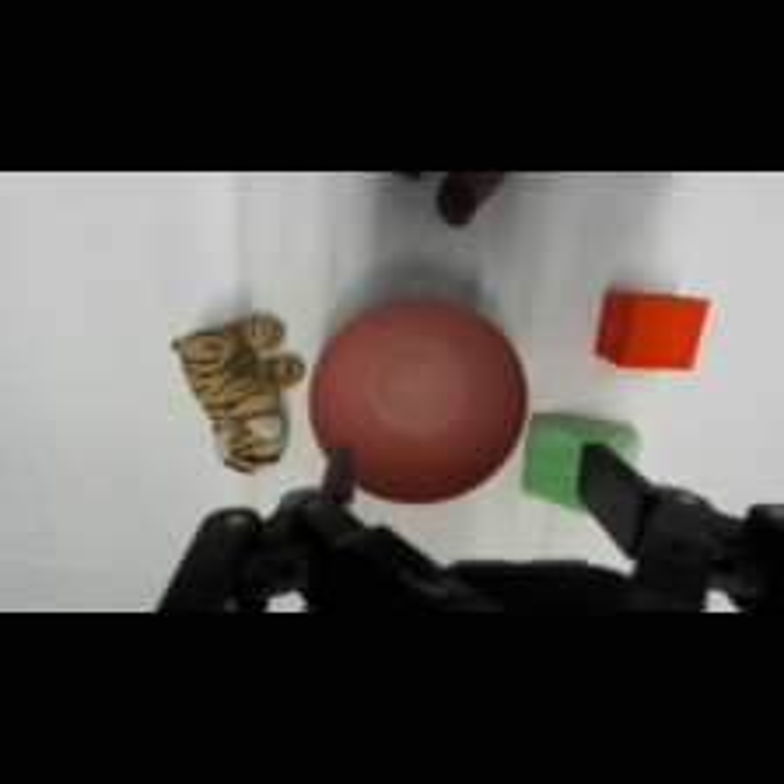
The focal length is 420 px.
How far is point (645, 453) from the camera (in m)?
0.42
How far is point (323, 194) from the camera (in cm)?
35.2
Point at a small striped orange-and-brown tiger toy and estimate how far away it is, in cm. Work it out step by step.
Position in the image: (239, 390)
Edge pixels: (208, 410), (301, 371)
Size in pixels = sqrt((301 - 208)**2 + (410 - 371)**2) = 101 px
Physical size ~ 8.5 cm
Depth = focal length * physical size / size in pixels = 420 * 8.5 / 101 = 35.3 cm
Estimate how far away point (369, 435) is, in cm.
39.6
